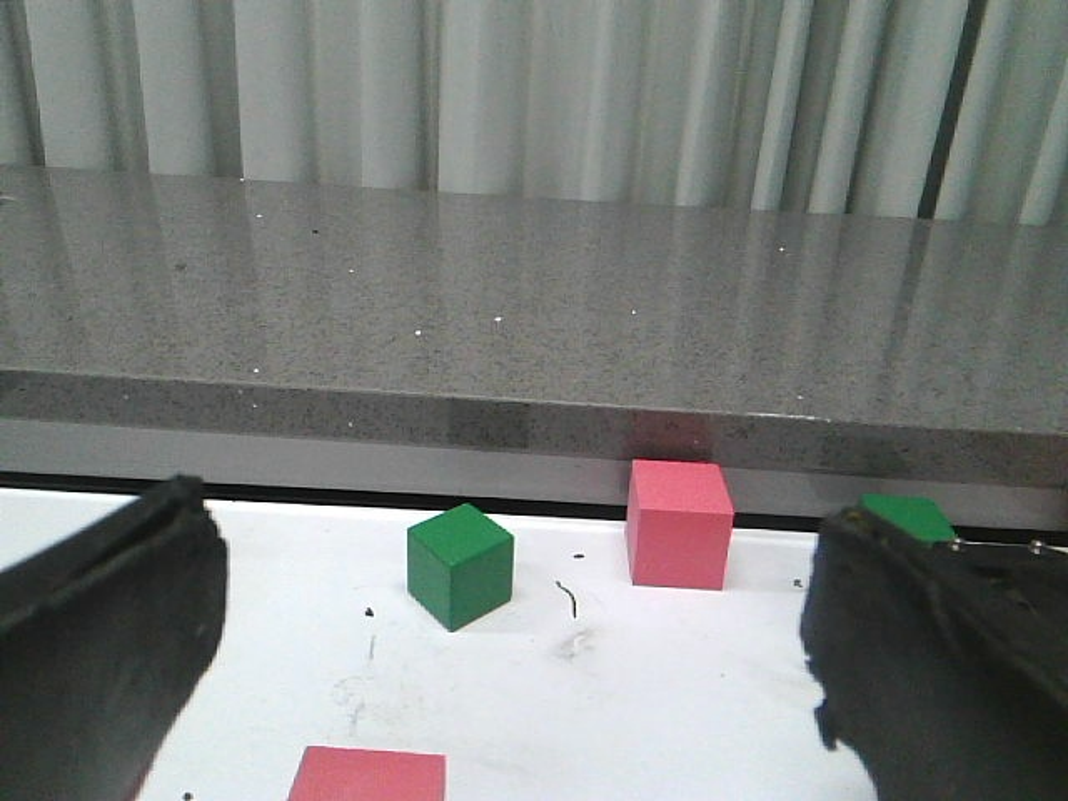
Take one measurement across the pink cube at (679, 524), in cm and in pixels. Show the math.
True size ≈ 8.0 cm
Opposite edges: (675, 587), (683, 463)
Apparent size = √((683 - 675)² + (587 - 463)²) = 124 px
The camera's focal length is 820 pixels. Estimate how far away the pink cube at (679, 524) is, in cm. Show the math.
Depth = focal length × true size / apparent size = 820 × 8.0 / 124 = 52.9 cm
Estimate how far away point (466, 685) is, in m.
0.45
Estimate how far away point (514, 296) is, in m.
0.76
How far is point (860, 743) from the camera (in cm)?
8.9
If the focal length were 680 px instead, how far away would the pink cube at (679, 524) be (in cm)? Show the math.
Depth = focal length × true size / apparent size = 680 × 8.0 / 124 = 43.9 cm
